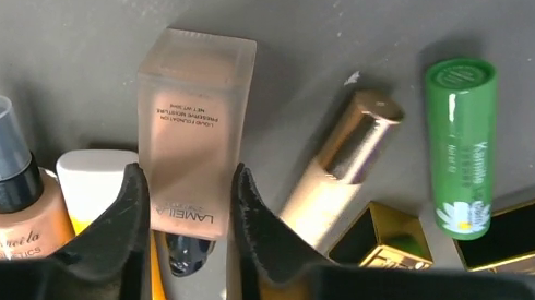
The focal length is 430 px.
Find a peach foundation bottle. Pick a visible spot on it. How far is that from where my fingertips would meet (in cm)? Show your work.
Where the fingertips would meet: pixel (197, 176), depth: about 14.9 cm
Peach foundation bottle: pixel (192, 108), depth: about 12.2 cm
Forward = object depth - fingertip depth = 12.2 - 14.9 = -2.7 cm
Right of the fingertips: about -0.1 cm
Down from the fingertips: about -2.3 cm
Straight-line distance = sqrt(forward^2 + right^2 + down^2) = sqrt((-2.7)^2 + (-0.1)^2 + (-2.3)^2) = 3.5 cm
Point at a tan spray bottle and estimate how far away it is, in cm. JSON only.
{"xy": [8, 193], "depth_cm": 16.3}
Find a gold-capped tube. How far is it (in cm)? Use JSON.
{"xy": [344, 159], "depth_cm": 14.5}
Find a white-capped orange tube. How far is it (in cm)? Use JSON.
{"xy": [97, 177], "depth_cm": 16.5}
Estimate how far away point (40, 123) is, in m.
0.177
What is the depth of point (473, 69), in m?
0.131
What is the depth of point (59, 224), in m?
0.179
